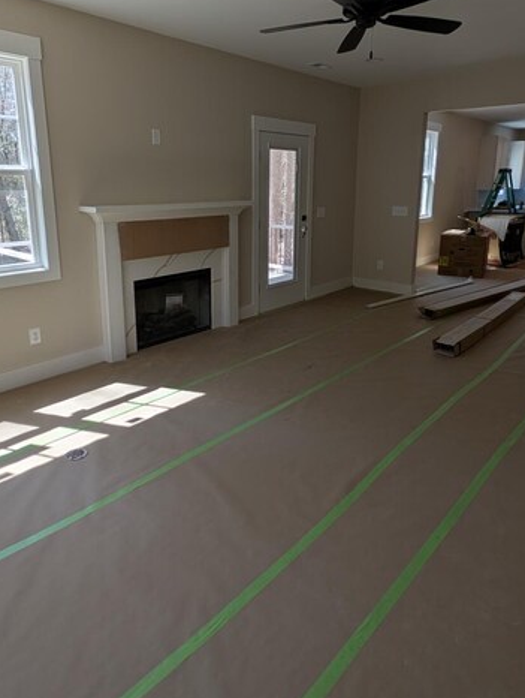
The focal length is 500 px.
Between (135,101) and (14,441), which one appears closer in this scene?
(14,441)

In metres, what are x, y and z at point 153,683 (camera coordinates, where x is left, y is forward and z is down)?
(0.35, 1.71, 1.04)

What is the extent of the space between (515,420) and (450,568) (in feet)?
5.13

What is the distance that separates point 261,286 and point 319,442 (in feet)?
9.54

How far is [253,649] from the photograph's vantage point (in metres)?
1.83

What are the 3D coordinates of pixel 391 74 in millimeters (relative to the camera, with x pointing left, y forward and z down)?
(-1503, 5472, -3242)

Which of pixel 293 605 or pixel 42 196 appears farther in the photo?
pixel 42 196

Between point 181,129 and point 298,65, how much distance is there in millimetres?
1678

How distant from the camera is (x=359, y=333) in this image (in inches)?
201

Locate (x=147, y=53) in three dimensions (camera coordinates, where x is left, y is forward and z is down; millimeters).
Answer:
(981, 3912, -2526)

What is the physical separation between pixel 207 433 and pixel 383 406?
1.26 meters

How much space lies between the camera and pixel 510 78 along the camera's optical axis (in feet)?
16.7

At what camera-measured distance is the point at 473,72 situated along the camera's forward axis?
17.3 feet

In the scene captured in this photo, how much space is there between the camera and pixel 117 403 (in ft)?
11.7

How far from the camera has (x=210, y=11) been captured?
3402 mm

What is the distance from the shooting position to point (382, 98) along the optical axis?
6.17m

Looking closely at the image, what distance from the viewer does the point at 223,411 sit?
347 cm

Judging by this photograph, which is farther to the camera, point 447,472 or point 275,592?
point 447,472

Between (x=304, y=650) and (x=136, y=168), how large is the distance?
3.64 metres

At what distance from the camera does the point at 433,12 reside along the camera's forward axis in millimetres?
3435

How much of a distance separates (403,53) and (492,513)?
4177 millimetres

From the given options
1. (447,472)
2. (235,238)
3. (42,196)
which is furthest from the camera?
(235,238)

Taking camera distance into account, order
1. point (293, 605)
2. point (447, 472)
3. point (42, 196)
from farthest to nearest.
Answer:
point (42, 196) → point (447, 472) → point (293, 605)
